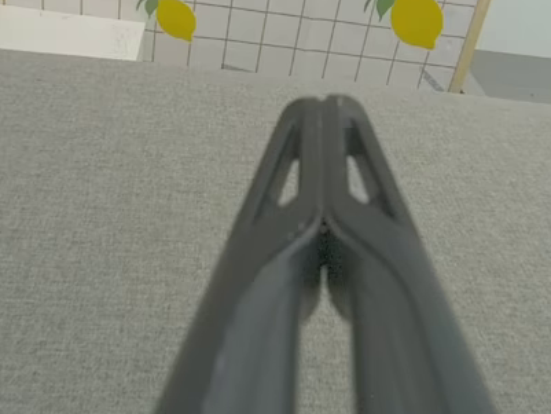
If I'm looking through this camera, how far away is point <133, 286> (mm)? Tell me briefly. About 256 mm from the camera.
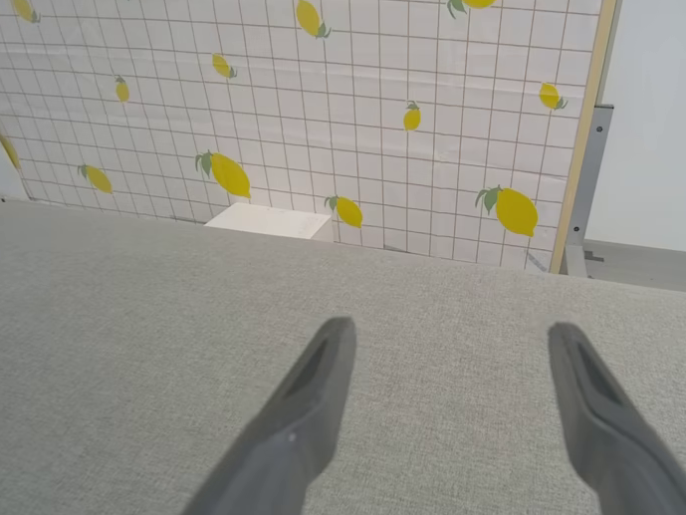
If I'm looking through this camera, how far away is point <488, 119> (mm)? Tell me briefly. About 813 mm from the camera.
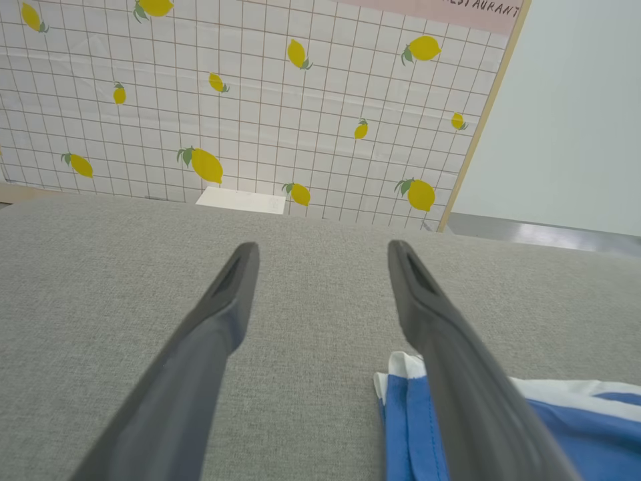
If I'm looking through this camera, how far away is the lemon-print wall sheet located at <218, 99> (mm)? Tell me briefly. About 740 mm from the camera.
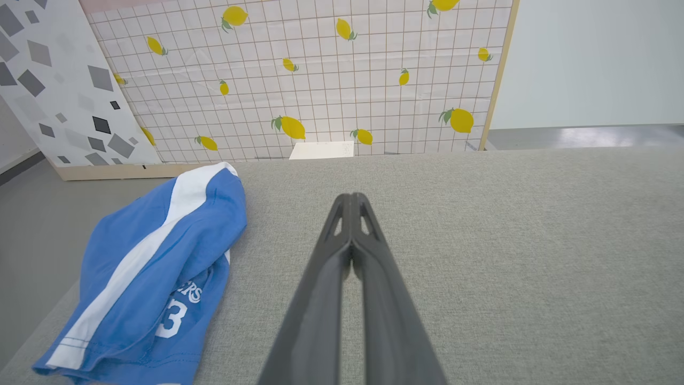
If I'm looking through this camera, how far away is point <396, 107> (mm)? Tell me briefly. About 855 mm from the camera.
